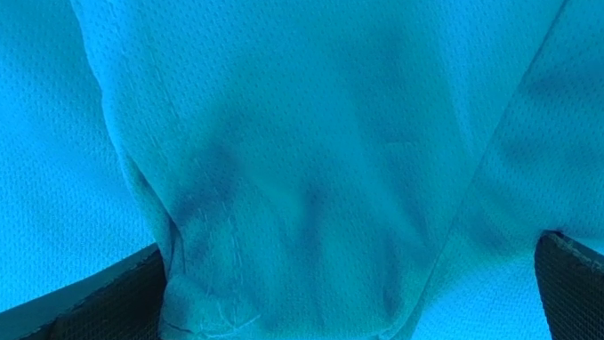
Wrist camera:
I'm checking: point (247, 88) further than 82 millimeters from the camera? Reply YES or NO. YES
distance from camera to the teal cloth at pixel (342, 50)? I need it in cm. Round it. 13 centimeters
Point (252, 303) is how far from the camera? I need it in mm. 143 millimeters
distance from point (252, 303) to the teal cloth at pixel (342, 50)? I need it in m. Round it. 0.06 meters
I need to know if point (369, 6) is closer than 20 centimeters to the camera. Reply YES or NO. YES
